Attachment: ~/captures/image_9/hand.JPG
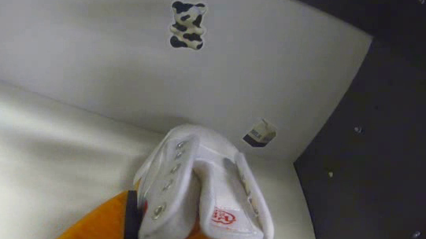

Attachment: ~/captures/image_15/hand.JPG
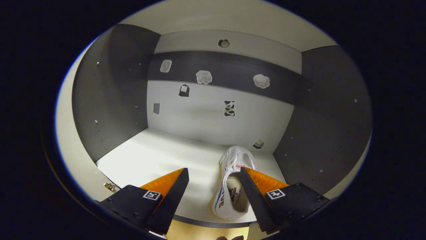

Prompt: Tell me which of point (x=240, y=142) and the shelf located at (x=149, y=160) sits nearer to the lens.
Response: The shelf located at (x=149, y=160) is closest.

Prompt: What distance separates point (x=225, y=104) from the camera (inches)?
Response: Point (x=225, y=104) sits about 11.8 inches away.

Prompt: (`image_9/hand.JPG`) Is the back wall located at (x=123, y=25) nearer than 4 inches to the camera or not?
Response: no

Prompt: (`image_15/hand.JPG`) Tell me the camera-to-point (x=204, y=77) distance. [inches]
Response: Close to 11.0 inches.

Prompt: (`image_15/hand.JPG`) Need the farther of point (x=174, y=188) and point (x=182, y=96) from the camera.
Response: Point (x=182, y=96) is the farther one.

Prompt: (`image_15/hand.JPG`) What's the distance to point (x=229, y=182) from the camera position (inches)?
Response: About 5.8 inches.

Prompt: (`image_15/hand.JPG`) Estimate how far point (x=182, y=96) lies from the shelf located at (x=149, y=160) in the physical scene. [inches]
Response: They're about 9.2 inches apart.

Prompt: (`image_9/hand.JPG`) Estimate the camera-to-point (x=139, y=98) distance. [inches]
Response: Maybe 10.5 inches.

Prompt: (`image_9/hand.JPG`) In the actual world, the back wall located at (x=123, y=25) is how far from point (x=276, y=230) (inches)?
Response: They're about 11.1 inches apart.

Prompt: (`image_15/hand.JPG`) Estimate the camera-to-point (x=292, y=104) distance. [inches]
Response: About 10.2 inches.

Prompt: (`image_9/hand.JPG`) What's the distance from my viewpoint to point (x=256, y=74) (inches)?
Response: Roughly 10.1 inches from the viewpoint.

